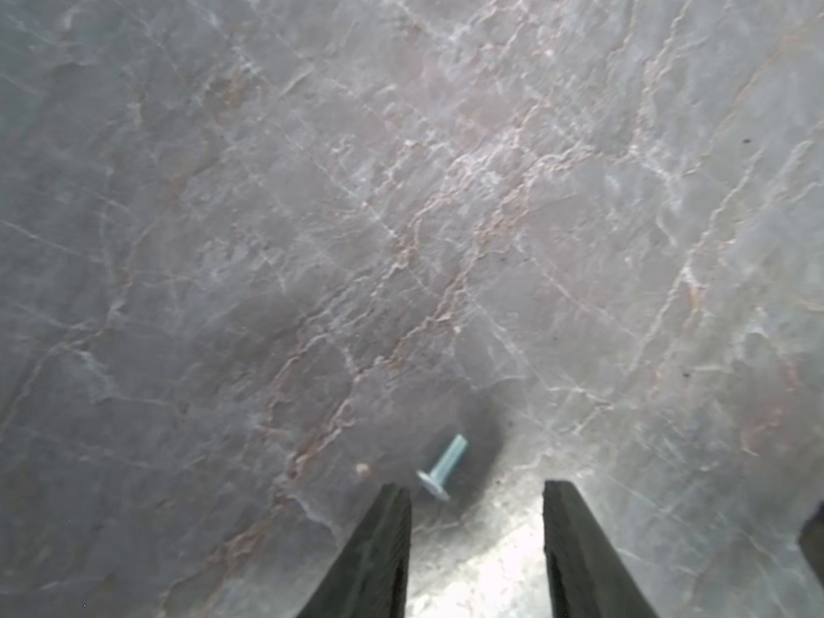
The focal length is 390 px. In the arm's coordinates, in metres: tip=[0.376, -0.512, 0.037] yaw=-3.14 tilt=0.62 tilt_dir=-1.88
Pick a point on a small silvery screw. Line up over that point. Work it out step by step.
Small silvery screw: pixel (433, 481)
Spot straight below the gripper: (457, 479)
Offset right in the image ≈ -0.007 m
Offset up in the image ≈ 0.000 m
Image right, in the arm's axes = (cos(yaw), sin(yaw)) = (cos(-3.14), sin(-3.14)) = (-1.000, -0.002)
Image up, in the arm's axes = (-sin(yaw), cos(yaw)) = (0.002, -1.000)
Move = offset right · image right + offset up · image up = -0.007 · (-1.000, -0.002) + 0.000 · (0.002, -1.000) = (0.007, 0.000) m
Target = tip + move = (0.376, -0.512) + (0.007, 0.000) = (0.383, -0.512) m
Length of the move = √(0.007² + 0.000²) = 0.007 m
Lined up already (within 0.02 m)? 0.007 < 0.02, so yes
